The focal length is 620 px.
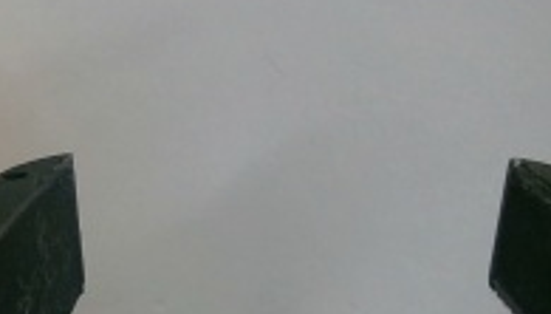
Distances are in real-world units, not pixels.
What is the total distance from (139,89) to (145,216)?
4.7 cm

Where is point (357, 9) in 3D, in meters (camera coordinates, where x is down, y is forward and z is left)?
(-0.055, 0.240, -0.031)

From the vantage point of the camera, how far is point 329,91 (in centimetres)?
21.8

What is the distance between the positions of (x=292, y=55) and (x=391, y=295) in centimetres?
9.2

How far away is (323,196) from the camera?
0.20m

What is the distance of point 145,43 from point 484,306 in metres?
0.14

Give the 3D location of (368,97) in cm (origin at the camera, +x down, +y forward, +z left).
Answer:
(-2.0, 21.9, -3.2)

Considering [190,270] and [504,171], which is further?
[504,171]

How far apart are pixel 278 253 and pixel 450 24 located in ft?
0.40

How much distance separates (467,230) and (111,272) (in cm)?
11.2

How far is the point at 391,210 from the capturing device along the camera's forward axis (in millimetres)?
197

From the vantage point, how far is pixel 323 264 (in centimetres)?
18.4

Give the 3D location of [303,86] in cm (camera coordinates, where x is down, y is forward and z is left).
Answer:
(-2.4, 21.7, -1.0)

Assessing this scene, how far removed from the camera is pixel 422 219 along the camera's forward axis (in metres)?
0.20

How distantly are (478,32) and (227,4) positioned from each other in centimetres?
9.8

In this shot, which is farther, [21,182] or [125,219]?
[125,219]

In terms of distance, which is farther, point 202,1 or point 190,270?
point 202,1

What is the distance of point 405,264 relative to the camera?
18.8cm

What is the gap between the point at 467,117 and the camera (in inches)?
8.78

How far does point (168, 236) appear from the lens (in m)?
0.18

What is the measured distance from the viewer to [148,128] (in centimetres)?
19.7

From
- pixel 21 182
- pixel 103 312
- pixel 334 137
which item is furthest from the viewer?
pixel 334 137

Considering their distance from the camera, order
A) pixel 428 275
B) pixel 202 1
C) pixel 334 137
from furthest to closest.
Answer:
pixel 202 1 > pixel 334 137 > pixel 428 275
